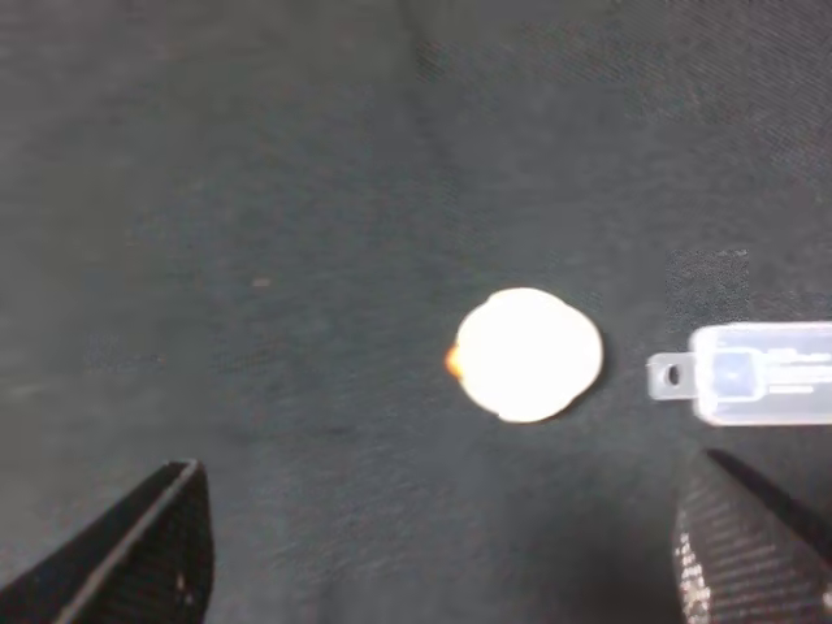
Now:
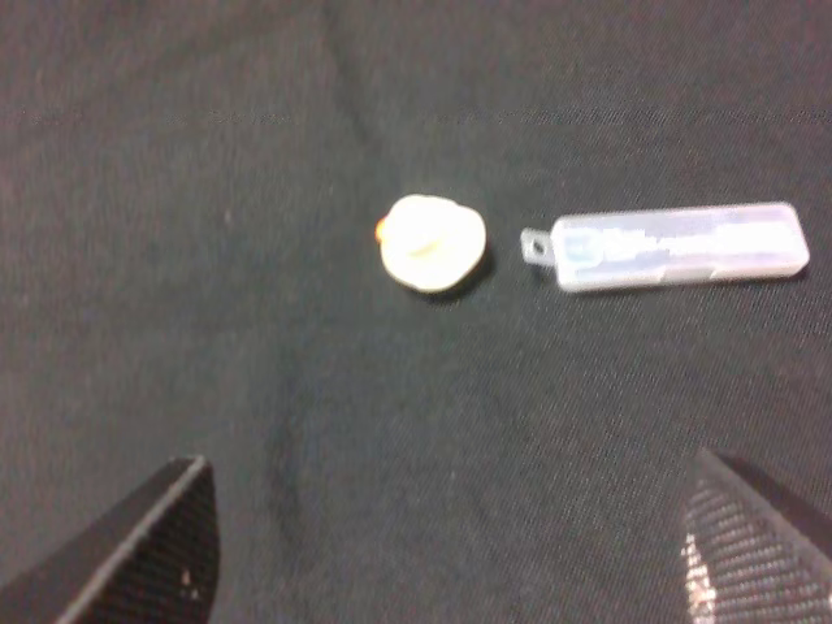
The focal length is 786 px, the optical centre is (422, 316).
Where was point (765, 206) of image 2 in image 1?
out of view
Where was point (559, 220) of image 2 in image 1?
[710, 331]
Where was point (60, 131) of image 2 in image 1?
[50, 145]
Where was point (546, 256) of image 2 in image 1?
[683, 388]
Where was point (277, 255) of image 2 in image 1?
[327, 341]
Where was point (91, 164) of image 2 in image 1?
[92, 197]
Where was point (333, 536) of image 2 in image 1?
out of view
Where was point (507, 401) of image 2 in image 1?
[607, 563]
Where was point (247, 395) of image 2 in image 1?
[288, 532]
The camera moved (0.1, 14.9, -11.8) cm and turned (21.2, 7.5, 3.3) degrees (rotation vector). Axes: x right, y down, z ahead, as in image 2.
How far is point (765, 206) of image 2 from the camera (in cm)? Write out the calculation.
In image 1: out of view, so can't triangulate
Depth by eye ≈ 40.1 cm
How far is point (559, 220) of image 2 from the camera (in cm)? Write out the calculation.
In image 1: (710, 331)
Lens distortion: small
Without the rotation = (710, 331) rotated by (-21.2, -7.5, -3.3) degrees = (623, 617)
Disparity in y = 617 − 220 = 397 px
Pixels from centre = 617 − 316 = 301 px
Depth = (focal length × move down − pixels from centre × move ahead) / disparity = (786 × 14.9 − 301 × (-11.8)) / 397 = (11711.4 − (-3551.8)) / 397 = 15263.2 / 397 = 38.4 cm
